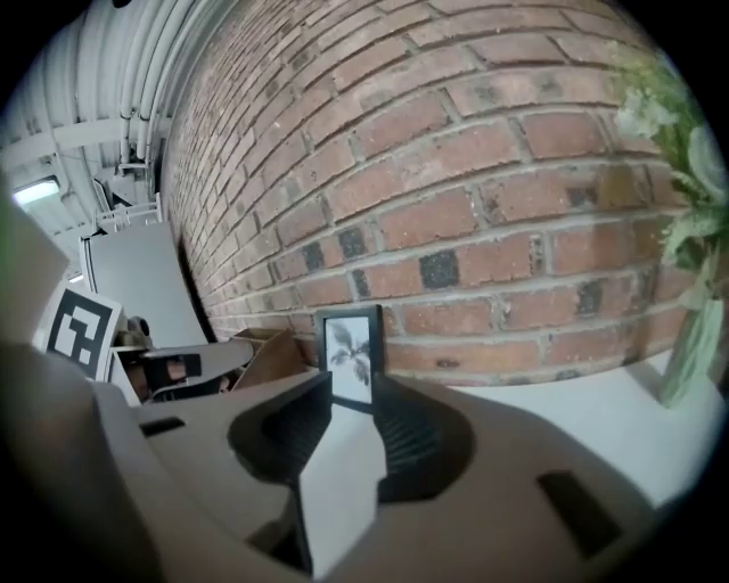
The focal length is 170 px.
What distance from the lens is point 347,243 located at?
0.227 metres

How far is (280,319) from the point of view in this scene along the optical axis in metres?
0.375

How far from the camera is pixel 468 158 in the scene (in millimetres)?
127

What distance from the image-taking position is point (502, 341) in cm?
16.4

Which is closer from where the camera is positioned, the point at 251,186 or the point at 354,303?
the point at 354,303

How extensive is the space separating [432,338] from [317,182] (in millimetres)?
266

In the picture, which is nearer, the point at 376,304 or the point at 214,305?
the point at 376,304

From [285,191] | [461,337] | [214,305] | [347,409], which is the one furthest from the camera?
[214,305]

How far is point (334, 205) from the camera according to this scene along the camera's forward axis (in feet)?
0.713

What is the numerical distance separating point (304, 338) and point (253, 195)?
12.53 inches

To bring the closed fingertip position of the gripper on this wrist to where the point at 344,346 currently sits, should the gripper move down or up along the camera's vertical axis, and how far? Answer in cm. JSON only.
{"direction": "down", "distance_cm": 2.9}

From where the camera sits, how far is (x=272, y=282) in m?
0.345

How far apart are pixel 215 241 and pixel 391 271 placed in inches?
22.50

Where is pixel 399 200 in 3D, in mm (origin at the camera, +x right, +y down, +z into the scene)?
(46, -101, 177)

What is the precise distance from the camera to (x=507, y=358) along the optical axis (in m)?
0.166

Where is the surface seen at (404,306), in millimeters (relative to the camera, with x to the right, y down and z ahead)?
(60, 20, 216)

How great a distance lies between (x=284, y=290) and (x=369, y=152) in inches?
11.11

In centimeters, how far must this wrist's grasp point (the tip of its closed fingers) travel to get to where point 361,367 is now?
13.6

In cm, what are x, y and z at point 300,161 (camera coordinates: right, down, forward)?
(-8.8, -19.7, 21.7)

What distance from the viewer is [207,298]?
70.0 centimetres

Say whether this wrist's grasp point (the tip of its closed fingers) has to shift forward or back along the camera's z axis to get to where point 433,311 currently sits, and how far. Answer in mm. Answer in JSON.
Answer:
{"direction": "forward", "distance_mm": 92}

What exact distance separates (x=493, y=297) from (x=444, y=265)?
0.065m

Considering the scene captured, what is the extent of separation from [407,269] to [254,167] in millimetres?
349

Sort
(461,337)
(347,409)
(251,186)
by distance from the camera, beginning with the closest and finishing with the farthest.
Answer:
(461,337), (347,409), (251,186)

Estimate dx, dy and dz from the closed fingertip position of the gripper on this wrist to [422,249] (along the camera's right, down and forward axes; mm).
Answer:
(78, -99, 77)

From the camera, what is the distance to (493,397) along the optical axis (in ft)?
0.543
